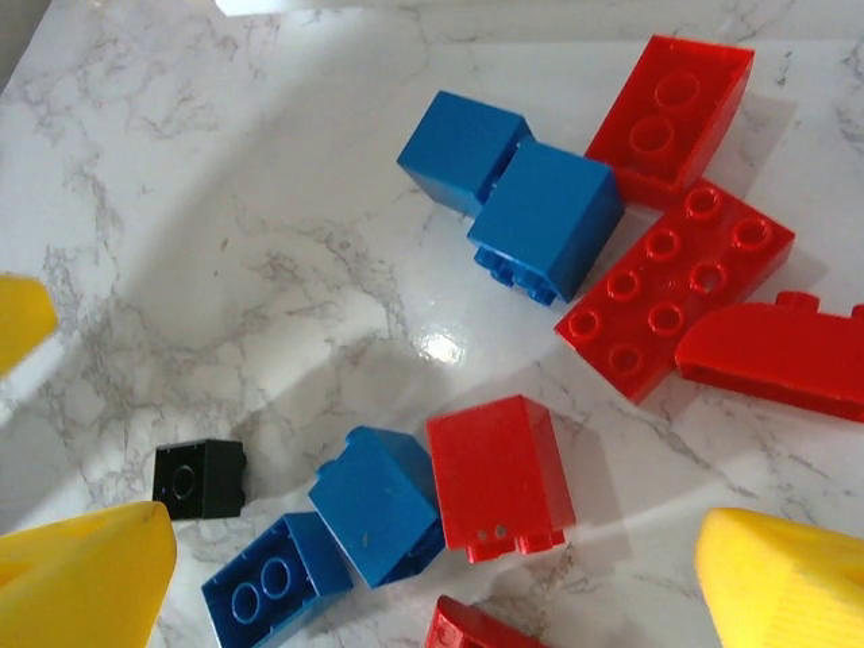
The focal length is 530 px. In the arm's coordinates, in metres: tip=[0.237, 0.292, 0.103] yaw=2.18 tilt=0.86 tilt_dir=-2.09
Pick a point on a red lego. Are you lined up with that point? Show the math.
Red lego: pixel (496, 459)
Where the gripper would land if lowered straight down: (532, 524)
Gap right in the image ≈ -0.009 m
Gap up in the image ≈ 0.017 m
Image right, in the arm's axes = (cos(yaw), sin(yaw)) = (cos(2.18), sin(2.18)) = (-0.572, 0.820)
Image up, in the arm's axes = (-sin(yaw), cos(yaw)) = (-0.820, -0.572)
Move = gap right * image right + gap up * image up = -0.009 * (-0.572, 0.820) + 0.017 * (-0.820, -0.572) = (-0.009, -0.017) m
New position = tip + move = (0.237, 0.292) + (-0.009, -0.017) = (0.228, 0.275) m
Length of the move = sqrt((-0.009)^2 + (-0.017)^2) = 0.019 m
Lined up (within 0.02 m)? 0.019 < 0.02, so yes
